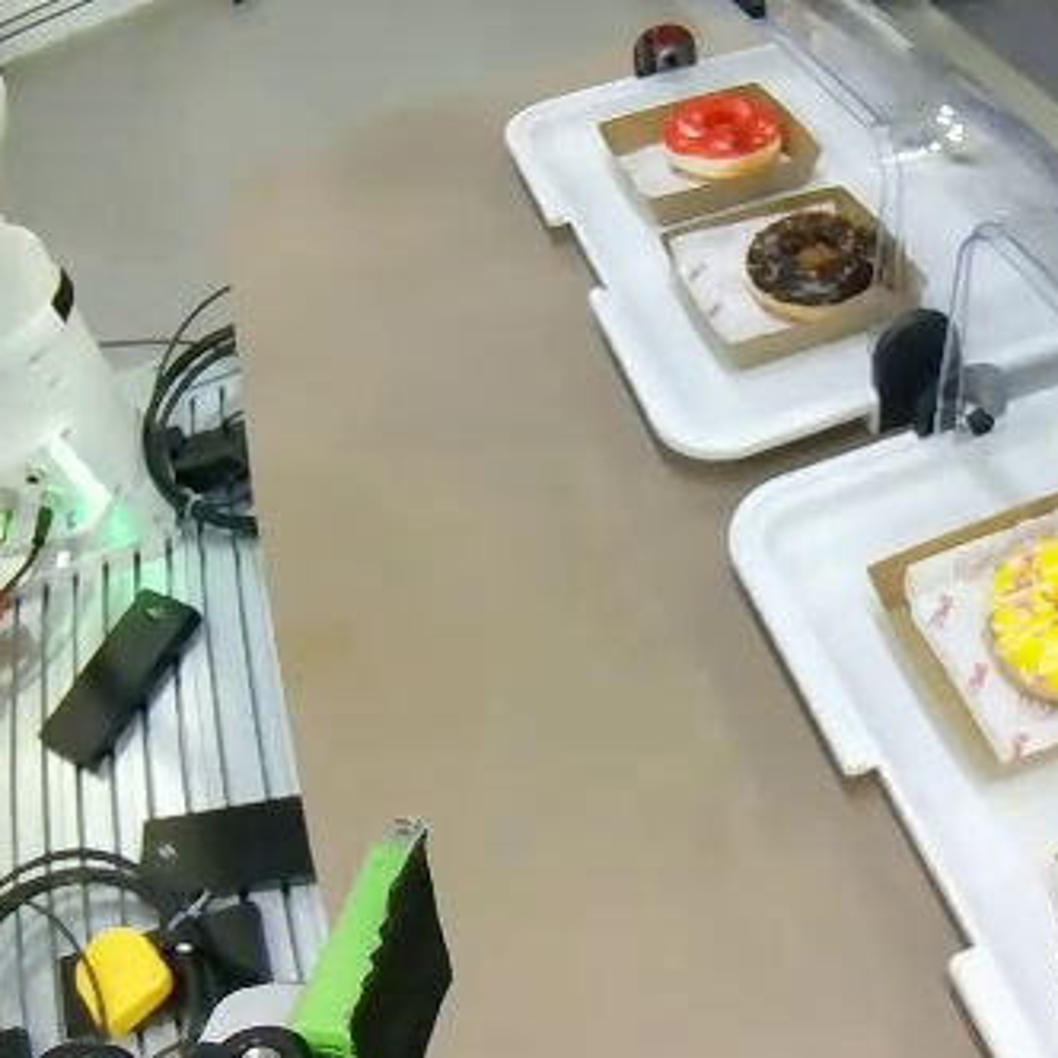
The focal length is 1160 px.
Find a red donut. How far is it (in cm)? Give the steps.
Location: (721, 135)
Edges: (664, 135), (782, 135)
Size in the image = 782 - 664 = 118 px
Real size ≈ 9.1 cm
Depth = focal length * real size / size in the image = 1160 * 9.1 / 118 = 89.5 cm
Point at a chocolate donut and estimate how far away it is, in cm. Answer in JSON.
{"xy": [811, 262], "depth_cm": 74.8}
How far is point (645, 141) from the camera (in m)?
0.899
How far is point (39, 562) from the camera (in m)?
0.870
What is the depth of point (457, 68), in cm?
279.5
